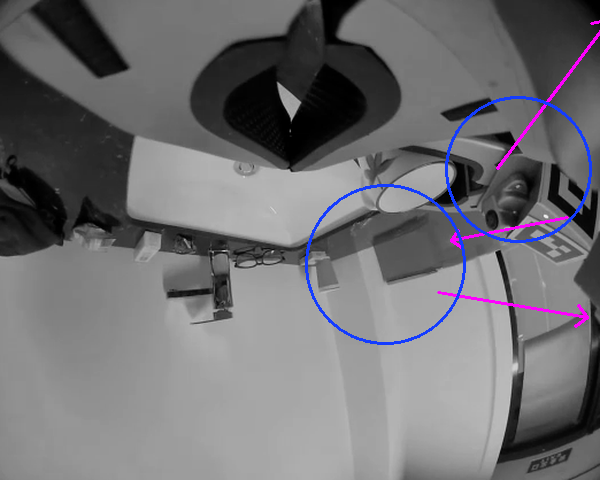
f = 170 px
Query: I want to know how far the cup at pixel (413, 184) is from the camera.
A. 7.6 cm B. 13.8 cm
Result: B
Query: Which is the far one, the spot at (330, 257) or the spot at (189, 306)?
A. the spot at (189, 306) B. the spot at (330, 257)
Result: B
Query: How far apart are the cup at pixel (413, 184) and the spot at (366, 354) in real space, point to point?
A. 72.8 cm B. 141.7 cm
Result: A
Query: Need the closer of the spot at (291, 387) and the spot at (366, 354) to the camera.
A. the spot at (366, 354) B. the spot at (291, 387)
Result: B
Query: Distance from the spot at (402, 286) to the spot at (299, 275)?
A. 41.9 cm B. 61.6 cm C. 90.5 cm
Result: B
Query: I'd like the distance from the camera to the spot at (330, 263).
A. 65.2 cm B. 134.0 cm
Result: A
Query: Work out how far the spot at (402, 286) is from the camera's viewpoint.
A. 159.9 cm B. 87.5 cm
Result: B
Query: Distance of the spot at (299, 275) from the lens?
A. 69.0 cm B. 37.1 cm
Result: A
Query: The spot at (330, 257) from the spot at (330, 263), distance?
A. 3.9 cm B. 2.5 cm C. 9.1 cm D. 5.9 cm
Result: D
